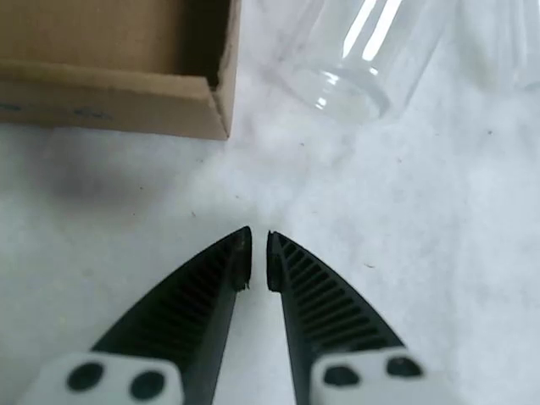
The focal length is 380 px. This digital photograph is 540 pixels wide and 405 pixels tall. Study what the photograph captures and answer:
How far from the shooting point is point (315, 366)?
7.8 cm

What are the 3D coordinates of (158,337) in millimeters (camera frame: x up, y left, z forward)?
(-31, 25, 87)

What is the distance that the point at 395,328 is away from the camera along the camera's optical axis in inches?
6.04

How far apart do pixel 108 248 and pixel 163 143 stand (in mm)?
47

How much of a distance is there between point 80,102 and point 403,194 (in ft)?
0.396

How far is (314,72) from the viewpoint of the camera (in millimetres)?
157

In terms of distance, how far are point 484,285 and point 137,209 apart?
0.141 metres

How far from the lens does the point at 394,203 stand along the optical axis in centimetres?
15.6

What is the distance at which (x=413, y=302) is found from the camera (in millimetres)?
154

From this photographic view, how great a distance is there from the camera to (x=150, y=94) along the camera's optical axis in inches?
3.77

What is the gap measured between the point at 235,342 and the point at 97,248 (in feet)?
0.214

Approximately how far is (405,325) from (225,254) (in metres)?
0.081

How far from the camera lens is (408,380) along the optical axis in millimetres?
75

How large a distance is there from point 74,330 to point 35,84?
98 millimetres

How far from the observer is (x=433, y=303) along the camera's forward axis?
0.506ft

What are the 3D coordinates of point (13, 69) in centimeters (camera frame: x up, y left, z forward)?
(3.1, 6.0, 9.0)

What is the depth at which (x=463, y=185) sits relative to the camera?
0.157m

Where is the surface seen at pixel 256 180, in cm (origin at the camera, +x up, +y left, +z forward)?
(0.9, 0.5, 15.5)
